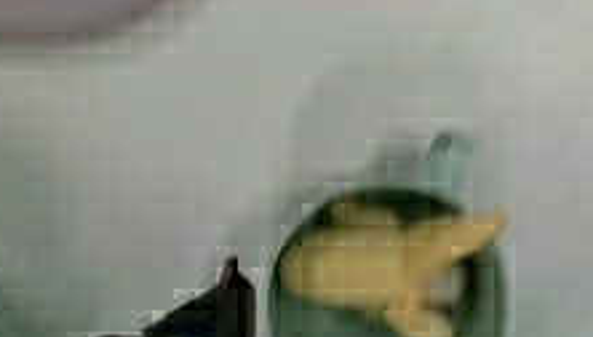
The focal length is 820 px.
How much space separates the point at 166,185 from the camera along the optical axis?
439mm

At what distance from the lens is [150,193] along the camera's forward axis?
0.44m

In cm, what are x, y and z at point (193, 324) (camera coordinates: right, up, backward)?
(-1.7, -2.5, -13.3)

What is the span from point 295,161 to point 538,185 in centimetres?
13.0

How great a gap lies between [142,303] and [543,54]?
0.25m

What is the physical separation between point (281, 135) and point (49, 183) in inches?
4.99

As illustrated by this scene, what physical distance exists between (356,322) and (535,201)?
4.52 inches

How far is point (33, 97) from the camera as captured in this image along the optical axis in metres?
0.44

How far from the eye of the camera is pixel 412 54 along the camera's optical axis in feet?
1.44

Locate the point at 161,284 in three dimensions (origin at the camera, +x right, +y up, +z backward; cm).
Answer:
(-7.2, -6.2, -43.9)

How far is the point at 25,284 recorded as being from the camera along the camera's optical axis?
1.438ft

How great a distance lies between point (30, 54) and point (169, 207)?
11.0cm

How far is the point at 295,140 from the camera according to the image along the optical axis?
0.44 m

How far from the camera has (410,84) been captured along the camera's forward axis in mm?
439

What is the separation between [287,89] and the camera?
439 millimetres

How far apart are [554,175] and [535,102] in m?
0.04

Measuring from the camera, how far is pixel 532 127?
1.445 ft

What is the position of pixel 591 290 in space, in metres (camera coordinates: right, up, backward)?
(0.156, -0.064, -0.442)
